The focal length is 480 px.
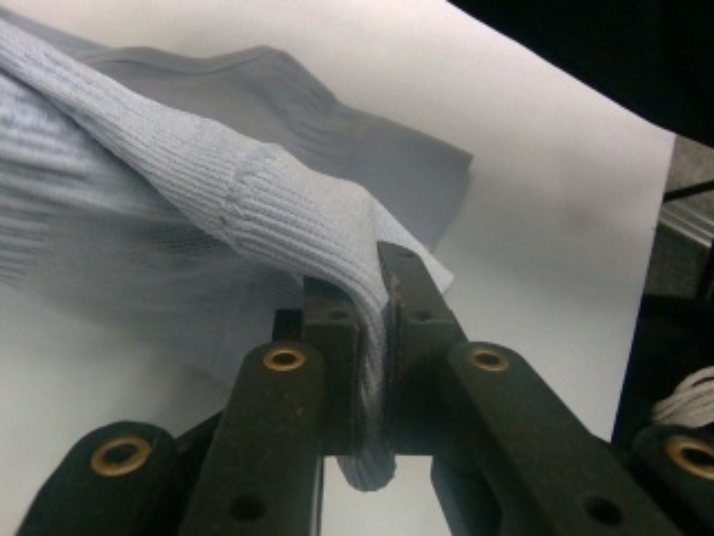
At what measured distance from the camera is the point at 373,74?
12.28 inches

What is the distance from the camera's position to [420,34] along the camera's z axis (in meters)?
0.35

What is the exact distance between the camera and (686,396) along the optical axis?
0.27 m

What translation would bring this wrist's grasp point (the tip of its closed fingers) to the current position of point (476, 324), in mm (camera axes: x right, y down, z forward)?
(56, 20, 119)

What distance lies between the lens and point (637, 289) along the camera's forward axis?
26.2cm

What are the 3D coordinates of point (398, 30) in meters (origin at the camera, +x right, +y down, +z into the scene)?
(0.028, -0.167, 0.343)

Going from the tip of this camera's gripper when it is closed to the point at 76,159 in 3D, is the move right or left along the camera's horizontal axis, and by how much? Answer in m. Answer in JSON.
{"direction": "left", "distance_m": 0.065}

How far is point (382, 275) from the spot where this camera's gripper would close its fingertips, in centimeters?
1.2

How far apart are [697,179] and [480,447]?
1.26 meters

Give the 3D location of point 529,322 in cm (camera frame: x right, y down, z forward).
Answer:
(8.2, 2.6, 23.9)

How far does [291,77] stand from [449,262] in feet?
0.45

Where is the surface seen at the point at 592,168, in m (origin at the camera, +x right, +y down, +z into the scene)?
(0.141, -0.060, 0.305)

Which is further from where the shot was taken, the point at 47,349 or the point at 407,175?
the point at 407,175

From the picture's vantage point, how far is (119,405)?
0.591 ft

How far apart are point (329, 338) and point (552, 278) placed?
20.1 centimetres

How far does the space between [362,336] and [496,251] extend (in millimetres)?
182

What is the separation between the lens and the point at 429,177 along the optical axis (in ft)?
0.89

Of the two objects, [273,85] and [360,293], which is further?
[273,85]

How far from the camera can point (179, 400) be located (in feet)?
0.61

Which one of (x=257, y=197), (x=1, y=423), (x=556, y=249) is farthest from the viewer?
(x=556, y=249)

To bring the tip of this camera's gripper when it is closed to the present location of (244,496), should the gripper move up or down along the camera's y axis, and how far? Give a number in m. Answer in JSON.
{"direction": "down", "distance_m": 0.017}

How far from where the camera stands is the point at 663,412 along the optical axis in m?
0.27

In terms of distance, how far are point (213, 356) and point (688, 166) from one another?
1.24 m

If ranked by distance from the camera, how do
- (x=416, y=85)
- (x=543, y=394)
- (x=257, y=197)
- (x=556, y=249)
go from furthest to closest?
(x=416, y=85)
(x=556, y=249)
(x=257, y=197)
(x=543, y=394)

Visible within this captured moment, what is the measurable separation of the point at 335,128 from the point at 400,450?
21.8cm

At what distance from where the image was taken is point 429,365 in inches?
3.26

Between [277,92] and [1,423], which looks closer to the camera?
[1,423]
